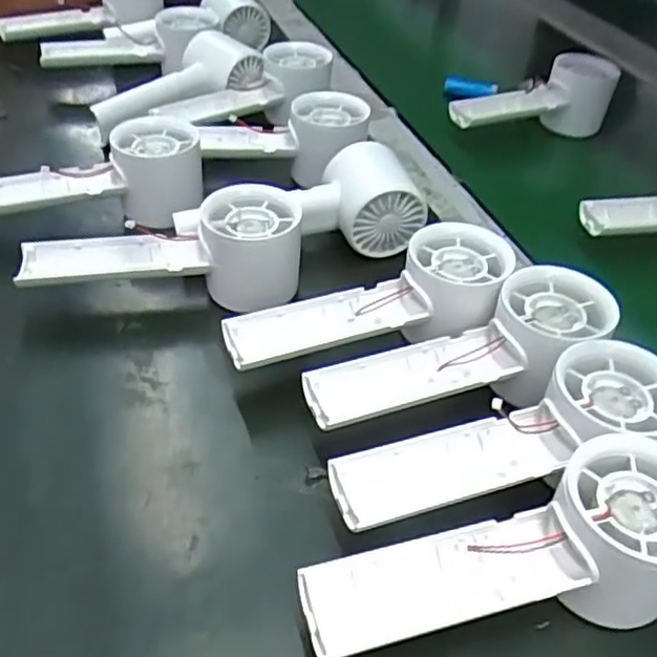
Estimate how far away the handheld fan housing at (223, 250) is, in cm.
40.1
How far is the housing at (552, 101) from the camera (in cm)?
60.3
